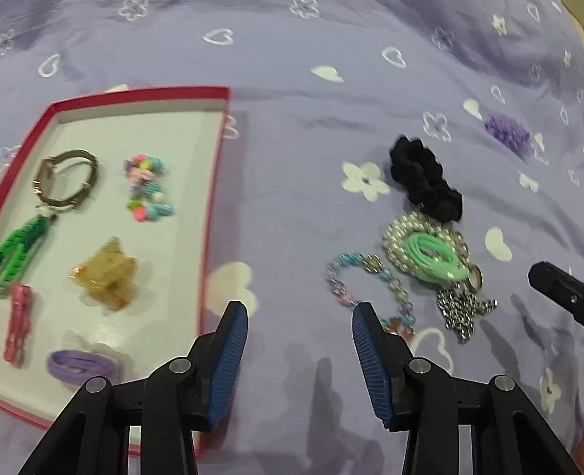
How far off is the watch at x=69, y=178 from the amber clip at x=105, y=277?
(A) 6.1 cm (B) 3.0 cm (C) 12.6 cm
(C)
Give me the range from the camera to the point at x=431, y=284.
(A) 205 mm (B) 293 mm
(A)
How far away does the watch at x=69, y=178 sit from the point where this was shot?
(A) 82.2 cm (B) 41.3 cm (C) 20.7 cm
(C)
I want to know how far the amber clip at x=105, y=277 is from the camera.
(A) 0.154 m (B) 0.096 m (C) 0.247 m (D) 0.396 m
(A)
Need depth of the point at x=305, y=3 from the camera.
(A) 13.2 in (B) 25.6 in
(A)
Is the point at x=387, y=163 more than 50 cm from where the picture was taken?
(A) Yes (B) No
(B)
